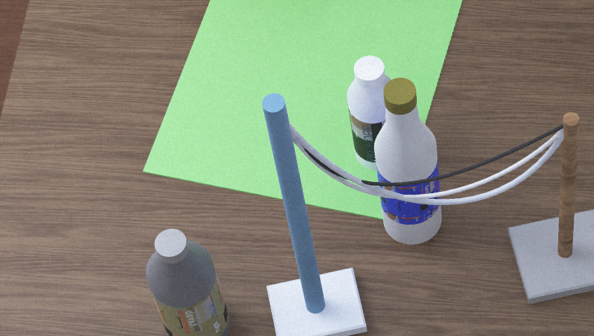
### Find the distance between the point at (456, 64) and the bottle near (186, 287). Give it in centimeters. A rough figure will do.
44 cm

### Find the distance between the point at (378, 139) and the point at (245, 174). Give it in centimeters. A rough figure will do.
22 cm

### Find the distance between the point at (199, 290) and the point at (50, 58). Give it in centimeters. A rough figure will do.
44 cm

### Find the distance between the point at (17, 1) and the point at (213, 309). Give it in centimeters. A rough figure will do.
134 cm

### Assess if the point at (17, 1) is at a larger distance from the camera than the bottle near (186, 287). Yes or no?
yes

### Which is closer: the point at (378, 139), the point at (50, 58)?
the point at (378, 139)

